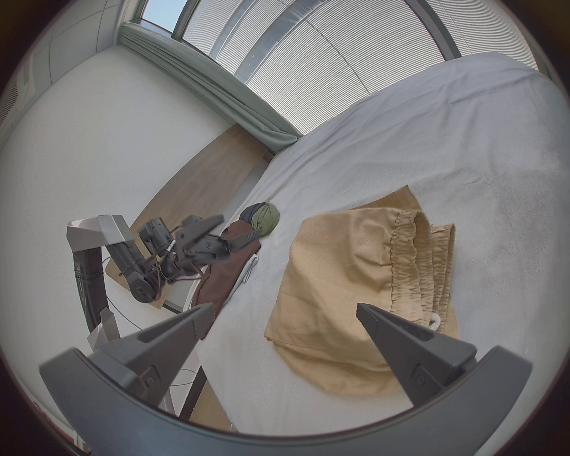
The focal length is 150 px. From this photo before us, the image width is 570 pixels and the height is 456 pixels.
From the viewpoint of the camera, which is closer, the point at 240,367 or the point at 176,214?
the point at 240,367

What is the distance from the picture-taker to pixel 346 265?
189 millimetres

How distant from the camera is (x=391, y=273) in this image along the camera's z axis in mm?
139

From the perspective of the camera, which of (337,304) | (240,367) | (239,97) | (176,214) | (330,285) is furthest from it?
(239,97)

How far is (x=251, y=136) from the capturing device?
4.121 ft

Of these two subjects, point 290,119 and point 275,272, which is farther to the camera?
point 290,119

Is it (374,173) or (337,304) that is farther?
(374,173)

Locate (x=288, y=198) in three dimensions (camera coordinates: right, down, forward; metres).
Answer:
(0.014, -0.106, 0.540)

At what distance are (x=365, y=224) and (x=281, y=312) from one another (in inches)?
6.77

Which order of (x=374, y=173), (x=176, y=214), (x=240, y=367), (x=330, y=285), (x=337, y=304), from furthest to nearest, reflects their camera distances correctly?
(x=176, y=214) → (x=374, y=173) → (x=240, y=367) → (x=330, y=285) → (x=337, y=304)

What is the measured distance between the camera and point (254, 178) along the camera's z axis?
122.5 centimetres

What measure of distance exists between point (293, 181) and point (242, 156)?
0.80m

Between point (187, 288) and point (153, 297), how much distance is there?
70.0 centimetres

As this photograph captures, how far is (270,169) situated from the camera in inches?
42.22

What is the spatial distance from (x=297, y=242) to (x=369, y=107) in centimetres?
75.6

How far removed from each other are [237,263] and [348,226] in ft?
1.16

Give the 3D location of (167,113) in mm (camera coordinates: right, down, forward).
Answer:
(-936, -917, 859)

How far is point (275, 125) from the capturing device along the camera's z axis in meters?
1.12

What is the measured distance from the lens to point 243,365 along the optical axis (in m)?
0.23

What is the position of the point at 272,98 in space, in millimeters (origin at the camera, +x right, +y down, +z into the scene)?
(-97, -1033, 1002)

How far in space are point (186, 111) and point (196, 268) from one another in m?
1.45

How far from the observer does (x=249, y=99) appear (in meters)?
0.96

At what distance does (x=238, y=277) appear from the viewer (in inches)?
16.91
